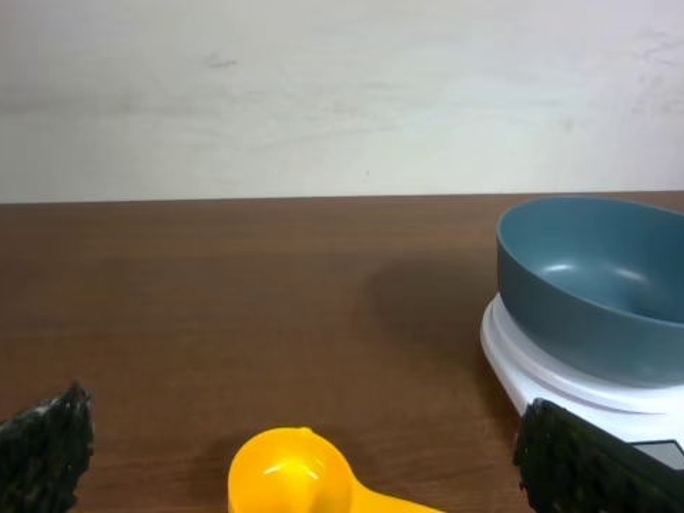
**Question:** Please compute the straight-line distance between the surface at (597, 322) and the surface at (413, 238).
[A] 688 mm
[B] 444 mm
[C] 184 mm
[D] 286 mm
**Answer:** [D] 286 mm

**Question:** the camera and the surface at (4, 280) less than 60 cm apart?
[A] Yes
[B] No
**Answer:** [A] Yes

